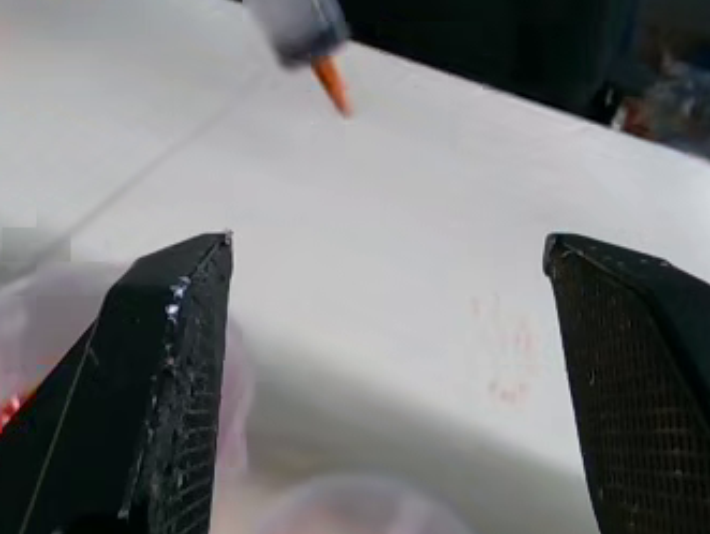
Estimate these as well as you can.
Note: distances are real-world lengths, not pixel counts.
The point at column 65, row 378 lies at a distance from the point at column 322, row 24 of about 27.8 cm.
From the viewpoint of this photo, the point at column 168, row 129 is 58.7 cm away.
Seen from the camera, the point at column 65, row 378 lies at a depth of 6.9 cm.
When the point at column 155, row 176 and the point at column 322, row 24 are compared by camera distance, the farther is the point at column 155, row 176.
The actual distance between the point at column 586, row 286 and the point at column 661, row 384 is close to 2.0 cm.
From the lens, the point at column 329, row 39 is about 33.4 cm away.
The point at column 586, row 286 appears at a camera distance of 9.2 cm.
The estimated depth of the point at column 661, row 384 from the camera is 7.3 cm.
